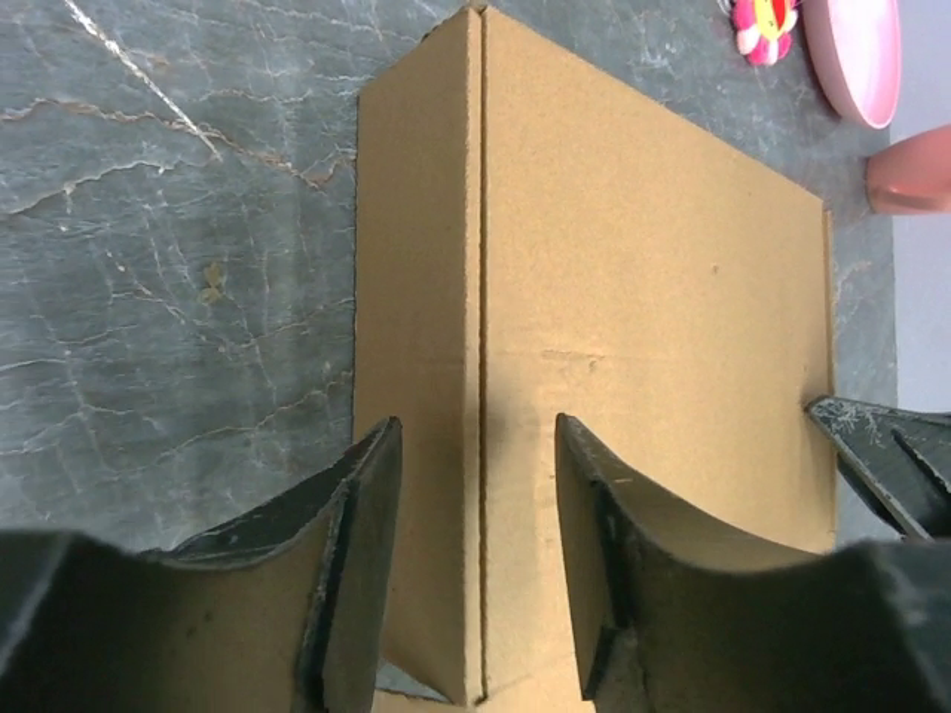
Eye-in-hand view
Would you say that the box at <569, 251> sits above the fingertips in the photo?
yes

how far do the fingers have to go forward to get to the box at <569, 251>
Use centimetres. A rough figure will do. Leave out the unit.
6

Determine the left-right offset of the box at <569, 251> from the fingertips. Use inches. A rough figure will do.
right 1

